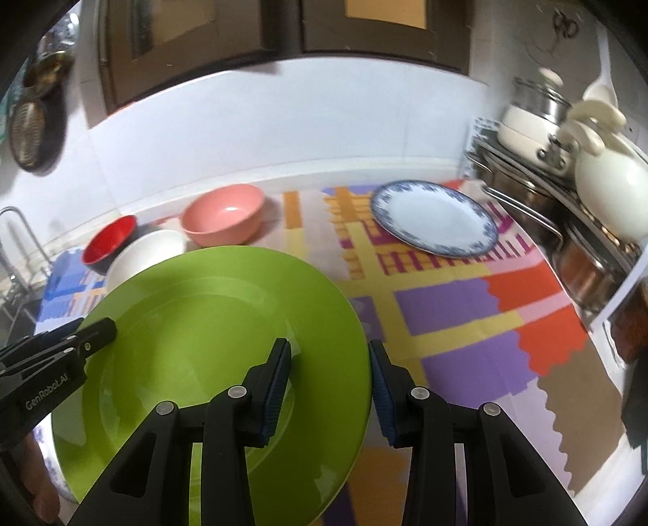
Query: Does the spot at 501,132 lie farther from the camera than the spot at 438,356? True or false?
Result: True.
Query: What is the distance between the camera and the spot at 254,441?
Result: Around 2.5 in.
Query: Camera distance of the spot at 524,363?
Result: Around 7.5 in.
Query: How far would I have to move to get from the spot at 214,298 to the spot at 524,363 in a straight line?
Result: Around 11.6 in.
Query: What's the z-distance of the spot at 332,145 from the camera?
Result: Around 14.8 in.
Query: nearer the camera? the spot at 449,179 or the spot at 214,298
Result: The spot at 214,298.
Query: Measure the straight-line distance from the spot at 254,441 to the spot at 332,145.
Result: Around 16.4 in.
